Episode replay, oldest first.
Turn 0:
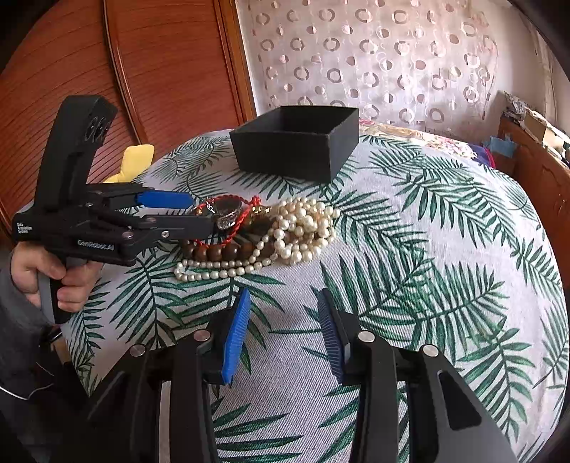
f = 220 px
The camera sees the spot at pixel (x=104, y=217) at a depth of 11.0 cm.
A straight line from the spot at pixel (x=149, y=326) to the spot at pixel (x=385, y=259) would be 18.8 cm long.
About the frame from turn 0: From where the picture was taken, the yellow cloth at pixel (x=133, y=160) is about 53.1 cm away.
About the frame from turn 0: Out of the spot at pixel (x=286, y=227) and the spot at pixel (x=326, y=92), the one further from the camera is the spot at pixel (x=326, y=92).
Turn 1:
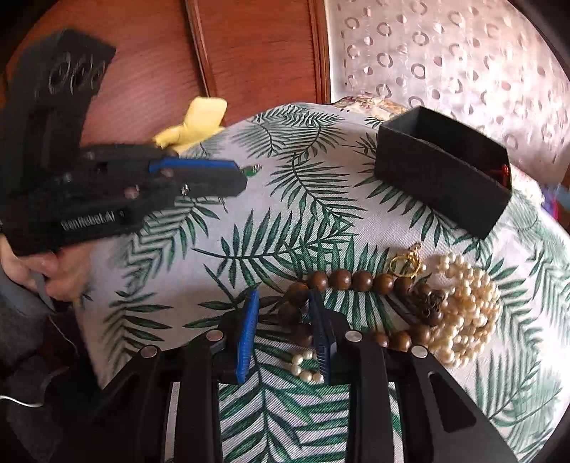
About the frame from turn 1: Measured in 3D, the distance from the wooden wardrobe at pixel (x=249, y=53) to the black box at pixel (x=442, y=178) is 96.9 cm.
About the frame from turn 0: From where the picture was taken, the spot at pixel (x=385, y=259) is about 15.1 cm away.
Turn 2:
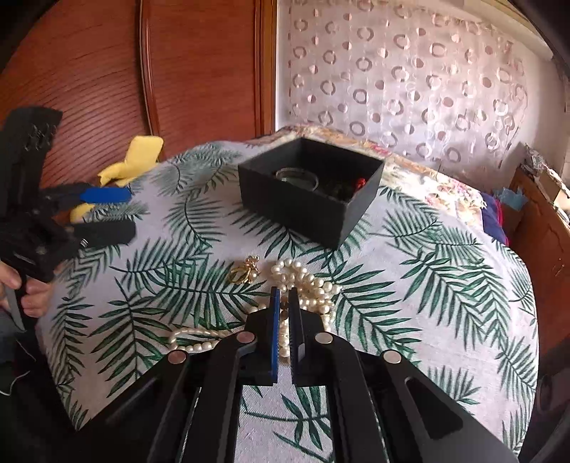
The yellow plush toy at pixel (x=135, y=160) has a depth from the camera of 51.8 cm.
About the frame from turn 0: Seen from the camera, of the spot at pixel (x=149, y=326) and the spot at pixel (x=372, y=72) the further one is the spot at pixel (x=372, y=72).
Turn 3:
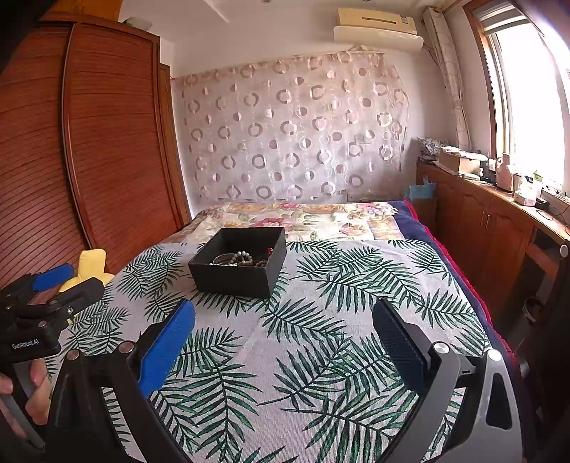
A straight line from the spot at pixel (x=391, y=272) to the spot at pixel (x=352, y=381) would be 20.4 cm long.
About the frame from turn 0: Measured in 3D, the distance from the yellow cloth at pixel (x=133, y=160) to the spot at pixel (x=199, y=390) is 71.7 cm.
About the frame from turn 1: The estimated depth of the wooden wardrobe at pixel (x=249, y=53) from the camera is 68.2 cm.
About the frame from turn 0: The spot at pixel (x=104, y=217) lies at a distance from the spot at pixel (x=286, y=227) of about 13.1 cm.
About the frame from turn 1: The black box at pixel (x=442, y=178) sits 13.9 cm from the camera.
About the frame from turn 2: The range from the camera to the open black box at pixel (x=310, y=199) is 19.1 cm.
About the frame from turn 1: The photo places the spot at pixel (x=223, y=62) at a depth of 63.4 cm.
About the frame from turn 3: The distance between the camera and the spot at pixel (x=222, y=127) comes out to 195.4 cm.
